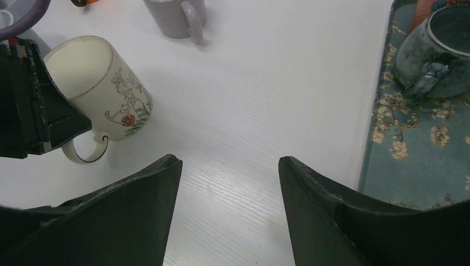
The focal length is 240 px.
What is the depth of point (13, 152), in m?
0.202
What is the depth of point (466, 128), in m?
0.301
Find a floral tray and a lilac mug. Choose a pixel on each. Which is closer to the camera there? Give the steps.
Floral tray: at (415, 174), depth ≈ 28.6 cm
Lilac mug: at (180, 16), depth ≈ 38.7 cm
Comparison: 28.6 < 38.7
Answer: floral tray
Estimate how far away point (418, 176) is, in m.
0.284
